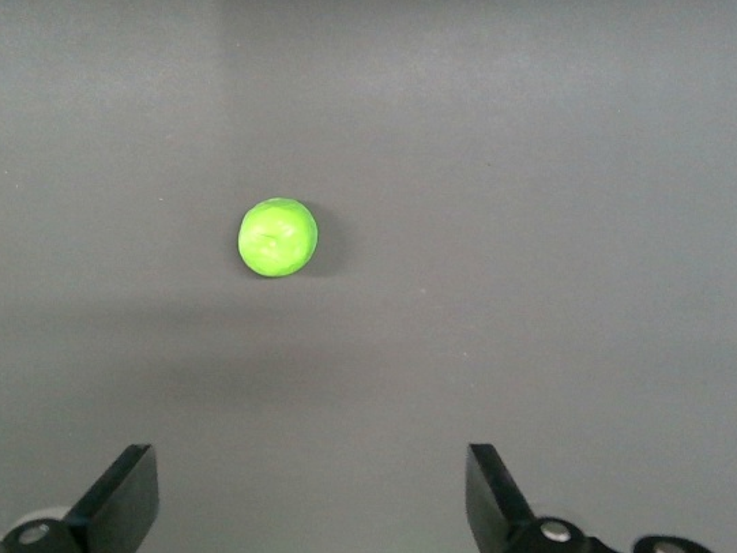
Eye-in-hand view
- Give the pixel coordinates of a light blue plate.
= not in frame
- Point to a green apple, then give the depth in centimeters.
= <277, 237>, 49.1 centimeters
